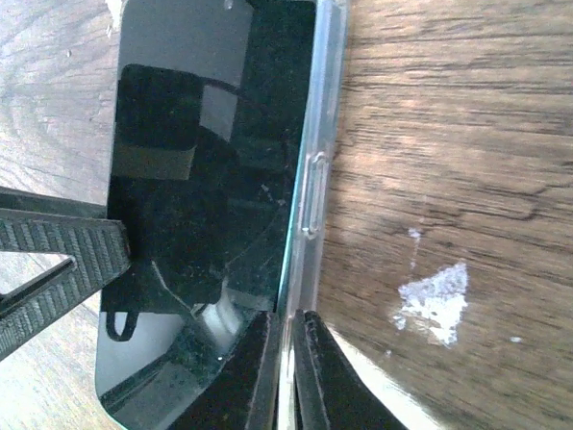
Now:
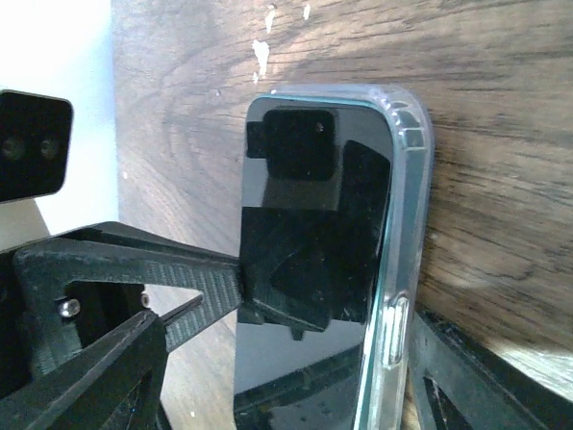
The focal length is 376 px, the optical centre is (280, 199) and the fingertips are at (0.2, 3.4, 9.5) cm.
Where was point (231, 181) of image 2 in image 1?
[85, 143]
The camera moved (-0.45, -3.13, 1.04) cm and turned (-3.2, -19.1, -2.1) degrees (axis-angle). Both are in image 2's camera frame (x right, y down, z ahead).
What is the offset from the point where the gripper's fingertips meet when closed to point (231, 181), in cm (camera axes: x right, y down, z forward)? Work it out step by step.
In image 1: (85, 143)
Lens distortion: small
With the camera's turn undone = (85, 143) rotated by (3.2, 19.1, 2.1) degrees = (226, 124)
Shift in y = 124 − 181 = -57 px
Pixels from centre = 124 − 199 = -75 px
Depth = (focal length × move down − pixels from centre × move ahead) ÷ shift = (376 × (-3.13) − (-75) × 1.04) ÷ (-57) = (-1176.88 − (-78)) ÷ (-57) = -1098.88 ÷ (-57) = 19.3 cm
Right of the camera = (x − centre x) × depth ÷ focal length = (231 − 280) × 19.3 ÷ 376 = -2.5 cm
Down from the camera = (y − centre y) × depth ÷ focal length = (181 − 199) × 19.3 ÷ 376 = -0.9 cm
From the fingertips = (right, down, depth) − fingertips = (-2.5, -0.9, 19.3) − (0.2, 3.4, 9.5) = (-2.7, -4.3, 9.8) cm
Between the fingers? no
